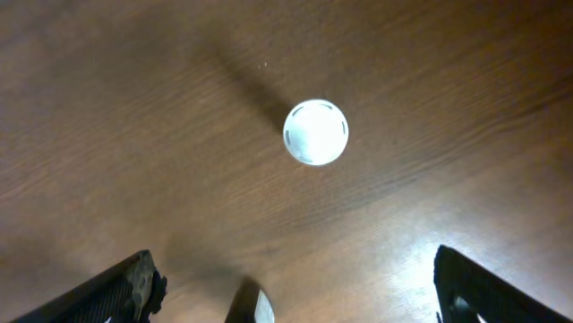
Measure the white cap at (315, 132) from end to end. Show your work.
True span: about 3.5 cm
Edge pixels: (315, 100), (315, 165)
Apparent span = 165 - 100 = 65 px
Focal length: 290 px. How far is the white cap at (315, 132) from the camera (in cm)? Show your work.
Depth = focal length * true span / apparent span = 290 * 3.5 / 65 = 15.6 cm
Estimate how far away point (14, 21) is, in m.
0.292
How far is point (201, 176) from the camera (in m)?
0.297
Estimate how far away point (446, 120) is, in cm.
28.6
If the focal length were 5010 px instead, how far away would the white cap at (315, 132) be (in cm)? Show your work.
Depth = focal length * true span / apparent span = 5010 * 3.5 / 65 = 269.8 cm
